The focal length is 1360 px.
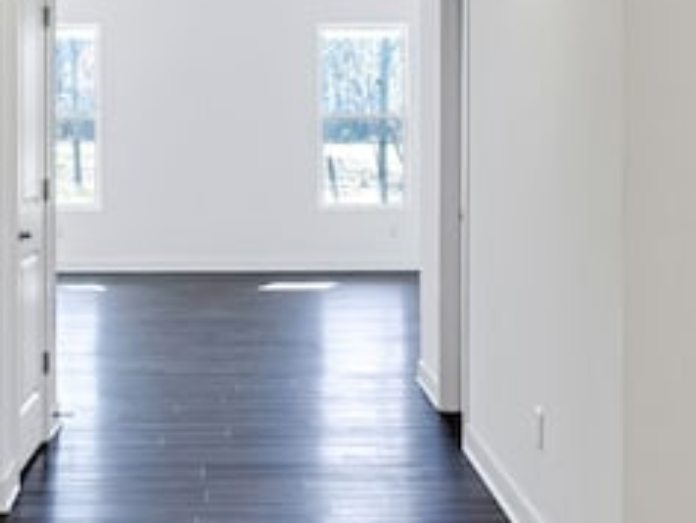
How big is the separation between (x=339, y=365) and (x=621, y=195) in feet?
14.4

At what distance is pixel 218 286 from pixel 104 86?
215 cm

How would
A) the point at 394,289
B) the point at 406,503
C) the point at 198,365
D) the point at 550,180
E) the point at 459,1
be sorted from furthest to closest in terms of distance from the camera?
1. the point at 394,289
2. the point at 198,365
3. the point at 459,1
4. the point at 406,503
5. the point at 550,180

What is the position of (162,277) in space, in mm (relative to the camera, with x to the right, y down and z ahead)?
(-1590, 135, 11612)

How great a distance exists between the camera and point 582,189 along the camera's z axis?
3.65 metres

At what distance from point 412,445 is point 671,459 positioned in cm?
243

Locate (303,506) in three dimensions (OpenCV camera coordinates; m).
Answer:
(-0.16, 0.84, 4.75)

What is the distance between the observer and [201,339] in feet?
27.5

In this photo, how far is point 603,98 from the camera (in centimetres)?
343

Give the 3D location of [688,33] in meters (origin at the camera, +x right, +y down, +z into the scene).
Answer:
(0.82, -0.55, 3.27)

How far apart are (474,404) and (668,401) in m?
2.14

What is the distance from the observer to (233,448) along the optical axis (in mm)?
5615

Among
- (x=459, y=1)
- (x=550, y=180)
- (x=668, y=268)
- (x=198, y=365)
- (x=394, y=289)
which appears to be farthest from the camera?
(x=394, y=289)

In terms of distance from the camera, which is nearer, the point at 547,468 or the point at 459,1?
the point at 547,468

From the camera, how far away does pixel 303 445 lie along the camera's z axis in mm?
5680

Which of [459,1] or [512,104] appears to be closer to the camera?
[512,104]

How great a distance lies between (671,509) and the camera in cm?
336

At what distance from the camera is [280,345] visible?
8206 mm

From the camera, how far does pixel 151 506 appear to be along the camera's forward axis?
474 centimetres

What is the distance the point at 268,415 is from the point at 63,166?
6.22m

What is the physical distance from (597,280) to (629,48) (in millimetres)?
615

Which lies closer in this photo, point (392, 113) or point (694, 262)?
point (694, 262)

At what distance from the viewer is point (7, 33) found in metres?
4.60
